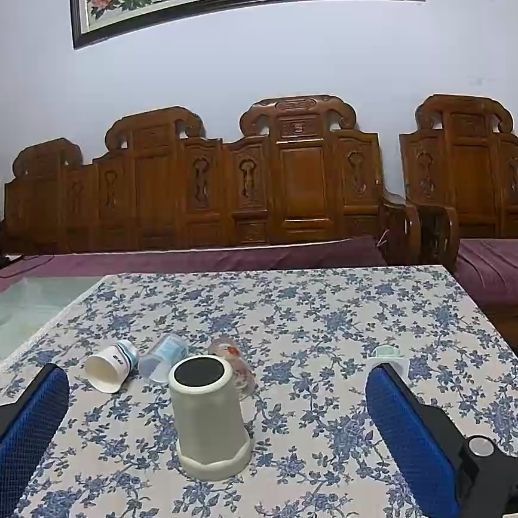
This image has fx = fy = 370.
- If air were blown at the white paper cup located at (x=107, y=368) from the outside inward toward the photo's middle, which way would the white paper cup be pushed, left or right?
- right
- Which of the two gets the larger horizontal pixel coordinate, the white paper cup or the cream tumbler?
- the cream tumbler
